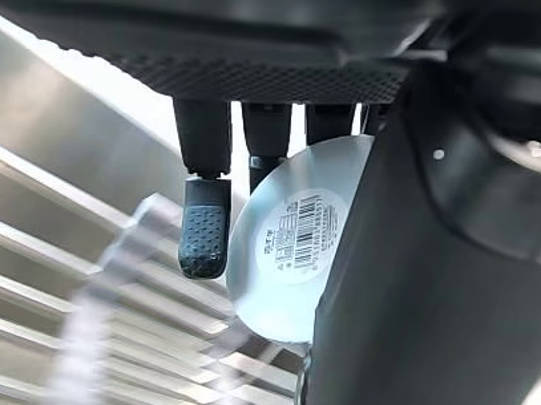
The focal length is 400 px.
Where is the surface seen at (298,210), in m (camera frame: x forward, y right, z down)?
(0.113, 0.008, 0.002)

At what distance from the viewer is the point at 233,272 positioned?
121 mm

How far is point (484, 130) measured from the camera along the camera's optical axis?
1.67 inches

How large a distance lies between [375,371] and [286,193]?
6.8 centimetres

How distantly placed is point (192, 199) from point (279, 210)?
0.157 feet

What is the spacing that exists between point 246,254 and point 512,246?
82 mm

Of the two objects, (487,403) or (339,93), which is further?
(339,93)

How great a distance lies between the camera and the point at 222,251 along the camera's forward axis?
0.143 m

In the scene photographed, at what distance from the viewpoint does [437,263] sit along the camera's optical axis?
1.87 inches

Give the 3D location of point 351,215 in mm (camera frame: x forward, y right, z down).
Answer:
(60, 13, 2)

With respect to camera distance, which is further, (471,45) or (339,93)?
(339,93)

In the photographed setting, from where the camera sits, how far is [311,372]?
0.070m

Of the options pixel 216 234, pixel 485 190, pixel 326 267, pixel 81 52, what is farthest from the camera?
pixel 216 234

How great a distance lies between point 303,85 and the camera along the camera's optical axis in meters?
0.079

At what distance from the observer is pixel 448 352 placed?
0.052 m

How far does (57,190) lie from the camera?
27.4 centimetres

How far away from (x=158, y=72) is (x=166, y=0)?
0.034 m

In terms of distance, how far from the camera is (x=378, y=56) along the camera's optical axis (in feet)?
0.179

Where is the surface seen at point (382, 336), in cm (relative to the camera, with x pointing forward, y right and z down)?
(5.5, 1.6, 1.9)

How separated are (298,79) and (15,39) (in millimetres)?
249

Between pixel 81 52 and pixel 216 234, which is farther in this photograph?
pixel 216 234

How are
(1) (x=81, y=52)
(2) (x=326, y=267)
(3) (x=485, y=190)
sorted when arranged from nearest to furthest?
(3) (x=485, y=190), (1) (x=81, y=52), (2) (x=326, y=267)
